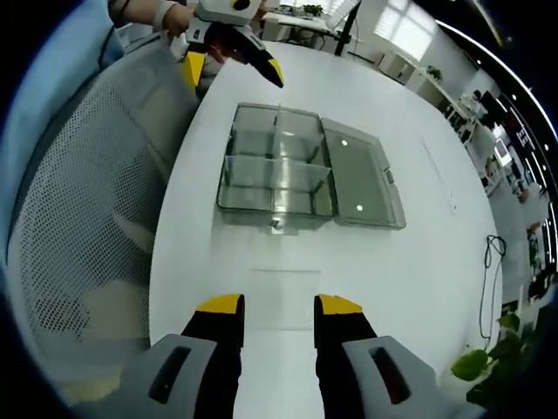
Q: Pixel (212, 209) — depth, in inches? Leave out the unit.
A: 8.0
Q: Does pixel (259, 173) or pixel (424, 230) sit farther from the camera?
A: pixel (424, 230)
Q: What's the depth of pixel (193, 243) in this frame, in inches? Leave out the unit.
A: 7.2
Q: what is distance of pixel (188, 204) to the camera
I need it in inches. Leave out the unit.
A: 7.9
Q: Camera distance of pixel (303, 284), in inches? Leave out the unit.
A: 7.4
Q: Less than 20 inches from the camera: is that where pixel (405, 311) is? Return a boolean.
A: true
